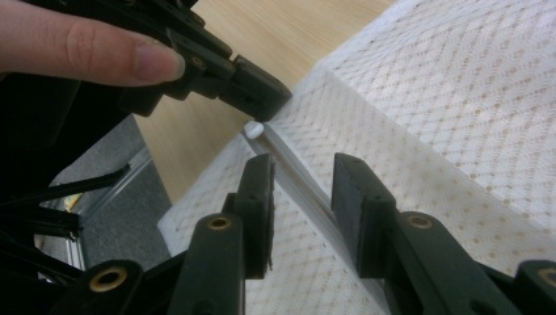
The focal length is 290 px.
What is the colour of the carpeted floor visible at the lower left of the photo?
Grey
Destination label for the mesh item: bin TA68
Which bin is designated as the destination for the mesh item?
The mesh item is to be placed in bin TA68.
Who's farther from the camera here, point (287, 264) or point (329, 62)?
Point (329, 62) lies farther out.
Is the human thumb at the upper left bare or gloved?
The thumb is bare.
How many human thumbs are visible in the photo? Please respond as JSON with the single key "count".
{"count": 1}
